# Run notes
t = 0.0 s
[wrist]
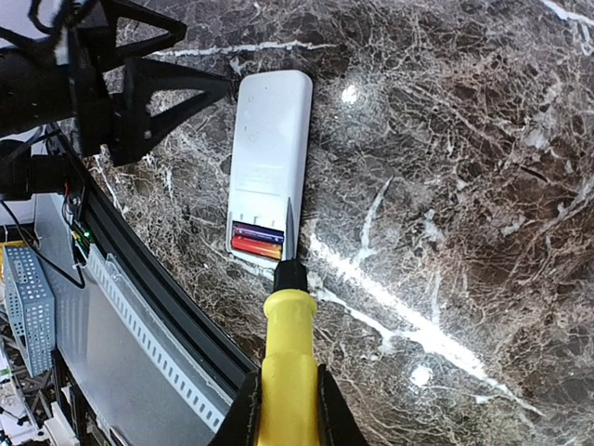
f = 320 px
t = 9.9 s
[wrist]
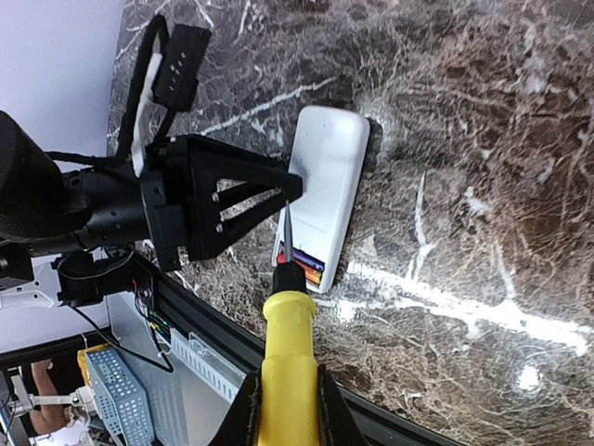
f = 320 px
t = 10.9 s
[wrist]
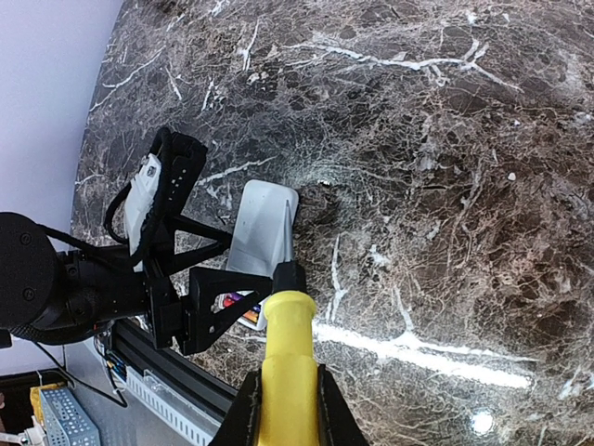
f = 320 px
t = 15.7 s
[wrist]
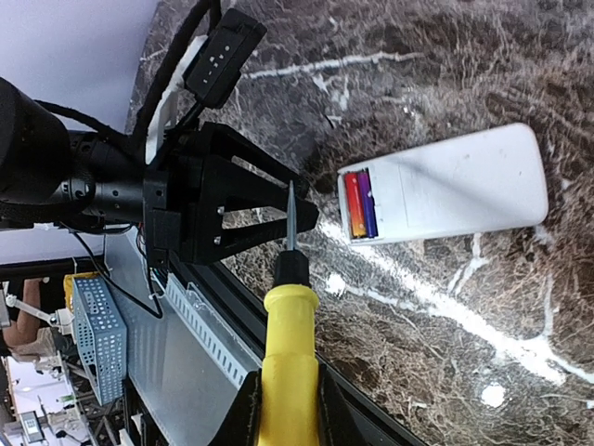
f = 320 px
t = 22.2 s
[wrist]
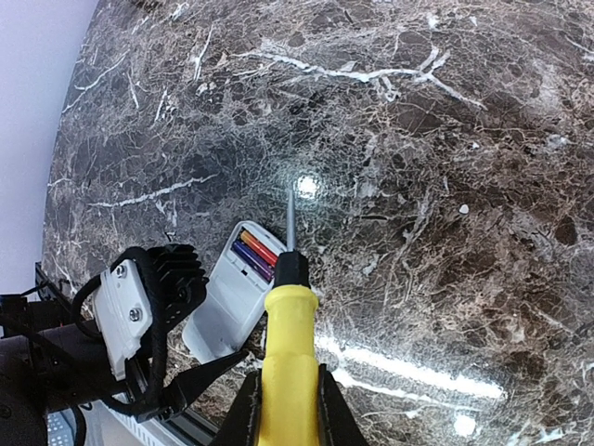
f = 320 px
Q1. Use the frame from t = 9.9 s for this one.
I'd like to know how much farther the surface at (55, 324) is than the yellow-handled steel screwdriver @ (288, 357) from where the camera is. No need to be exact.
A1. Roughly 50cm farther from the camera.

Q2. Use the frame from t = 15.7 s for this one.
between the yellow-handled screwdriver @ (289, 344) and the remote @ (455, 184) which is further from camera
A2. Looks like the remote.

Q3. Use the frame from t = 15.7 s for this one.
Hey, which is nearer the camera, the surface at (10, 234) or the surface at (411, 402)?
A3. the surface at (411, 402)

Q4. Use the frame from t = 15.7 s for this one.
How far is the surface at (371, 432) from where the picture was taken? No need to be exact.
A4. Somewhere near 6cm.

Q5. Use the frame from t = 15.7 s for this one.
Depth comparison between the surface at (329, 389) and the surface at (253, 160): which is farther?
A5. It's the surface at (253, 160).

